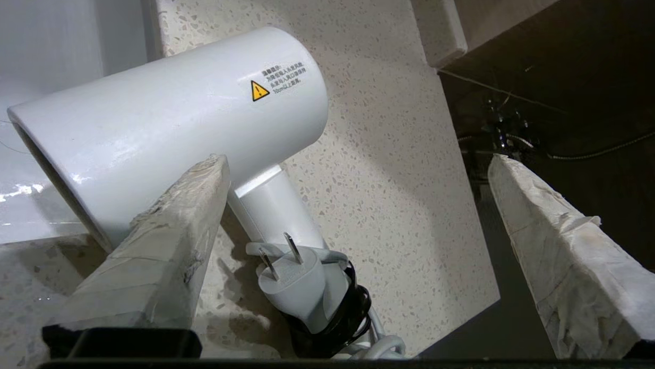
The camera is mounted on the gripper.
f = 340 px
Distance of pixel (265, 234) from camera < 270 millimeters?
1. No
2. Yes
2
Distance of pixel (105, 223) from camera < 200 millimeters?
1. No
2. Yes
2
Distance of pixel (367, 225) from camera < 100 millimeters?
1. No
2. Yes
1
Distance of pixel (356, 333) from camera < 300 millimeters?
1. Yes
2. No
1
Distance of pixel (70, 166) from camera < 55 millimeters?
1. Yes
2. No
2
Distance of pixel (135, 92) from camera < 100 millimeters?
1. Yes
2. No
2
